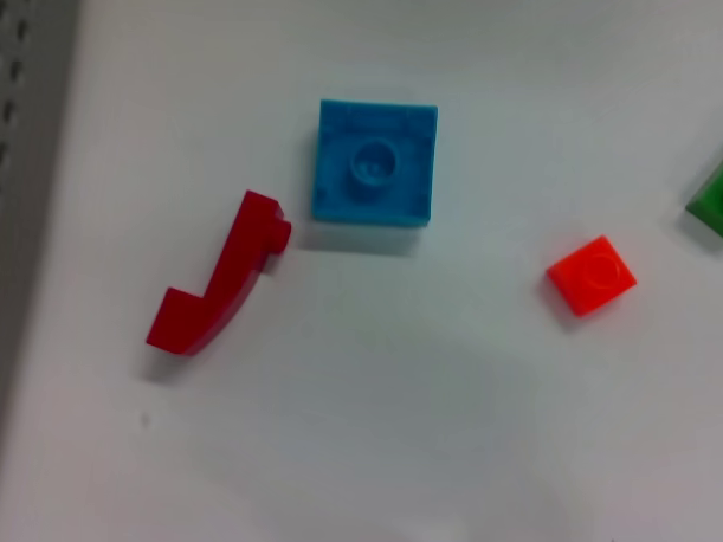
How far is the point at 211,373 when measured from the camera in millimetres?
195

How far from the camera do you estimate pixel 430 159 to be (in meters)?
0.191

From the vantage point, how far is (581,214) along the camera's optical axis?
199 millimetres

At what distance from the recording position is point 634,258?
0.647 feet

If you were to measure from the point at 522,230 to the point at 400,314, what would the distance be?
41 millimetres

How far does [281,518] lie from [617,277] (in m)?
0.107

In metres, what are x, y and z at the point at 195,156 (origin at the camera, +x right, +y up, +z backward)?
(-0.047, 0.032, -0.204)

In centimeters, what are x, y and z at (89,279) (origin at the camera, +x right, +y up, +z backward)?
(-7.5, -0.2, -19.9)

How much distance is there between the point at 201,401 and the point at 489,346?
7.9 cm

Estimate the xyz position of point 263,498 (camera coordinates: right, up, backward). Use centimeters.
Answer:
(-2.6, -6.0, -19.0)

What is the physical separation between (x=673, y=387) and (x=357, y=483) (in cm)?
8.6

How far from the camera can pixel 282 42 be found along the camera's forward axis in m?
0.209

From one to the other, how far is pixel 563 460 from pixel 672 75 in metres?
0.110

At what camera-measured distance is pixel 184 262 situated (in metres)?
0.200

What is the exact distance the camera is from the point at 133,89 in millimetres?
208

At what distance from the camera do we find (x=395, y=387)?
7.61 inches

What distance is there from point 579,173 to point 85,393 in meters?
0.147

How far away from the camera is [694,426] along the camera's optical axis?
19.0 cm
